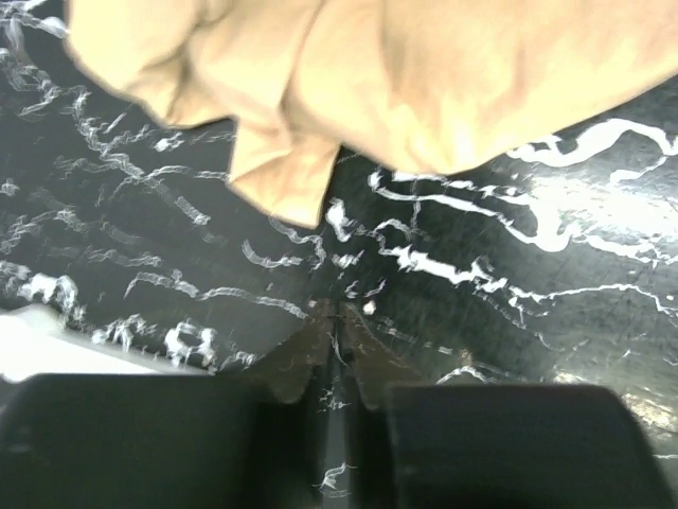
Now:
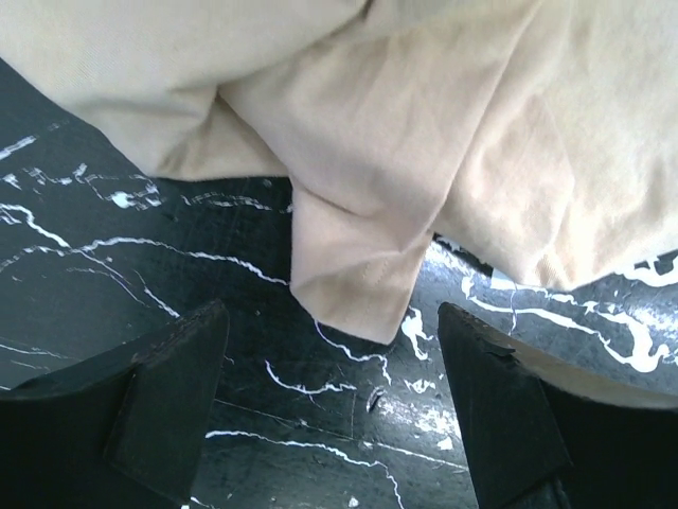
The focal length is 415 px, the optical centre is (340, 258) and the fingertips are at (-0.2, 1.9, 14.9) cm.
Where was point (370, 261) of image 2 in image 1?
[281, 164]
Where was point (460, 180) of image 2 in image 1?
[297, 91]
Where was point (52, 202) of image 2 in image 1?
[134, 148]
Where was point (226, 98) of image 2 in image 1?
[188, 71]
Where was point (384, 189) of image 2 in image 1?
[254, 108]
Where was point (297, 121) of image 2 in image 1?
[208, 74]
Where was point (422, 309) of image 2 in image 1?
[343, 200]
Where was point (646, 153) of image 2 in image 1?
[507, 37]
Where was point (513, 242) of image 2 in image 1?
[364, 134]
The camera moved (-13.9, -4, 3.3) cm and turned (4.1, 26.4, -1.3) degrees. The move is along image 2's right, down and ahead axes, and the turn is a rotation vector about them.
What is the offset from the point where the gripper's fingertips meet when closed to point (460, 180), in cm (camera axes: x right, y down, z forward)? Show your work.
In image 1: (297, 91)
Lens distortion: small
With the camera's turn undone = (297, 91) rotated by (-4.1, -26.4, 1.3) degrees = (87, 96)
Disparity in x = 87 − 460 = -373 px
Pixels from centre = 87 − 340 = -253 px
Depth = (focal length × move right − pixels from centre × move ahead) ÷ disparity = (415 × (-13.9) − (-253) × 3.3) ÷ (-373) = (-5768.5 − (-834.9)) ÷ (-373) = -4933.6 ÷ (-373) = 13.2 cm
Right of the camera = (x − centre x) × depth ÷ focal length = (460 − 340) × 13.2 ÷ 415 = 3.8 cm
Down from the camera = (y − centre y) × depth ÷ focal length = (180 − 258) × 13.2 ÷ 415 = -2.5 cm
From the fingertips = (right, down, depth) − fingertips = (3.8, -2.5, 13.2) − (-0.2, 1.9, 14.9) = (4.0, -4.4, -1.7) cm
Between the fingers? no
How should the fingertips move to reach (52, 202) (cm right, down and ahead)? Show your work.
In image 1: (134, 148)
Lens distortion: small
With the camera's turn undone = (134, 148) rotated by (-4.1, -26.4, 1.3) degrees = (-192, 127)
Disparity in x = -192 − 52 = -244 px
Pixels from centre = -192 − 340 = -532 px
Depth = (focal length × move right − pixels from centre × move ahead) ÷ disparity = (415 × (-13.9) − (-532) × 3.3) ÷ (-244) = (-5768.5 − (-1755.6)) ÷ (-244) = -4012.9 ÷ (-244) = 16.4 cm
Right of the camera ≈ -11.6 cm
Down from the camera ≈ -2.3 cm
From the fingertips = (right, down, depth) − fingertips = (-11.6, -2.3, 16.4) − (-0.2, 1.9, 14.9) = (-11.4, -4.2, 1.5) cm
Between the fingers? no
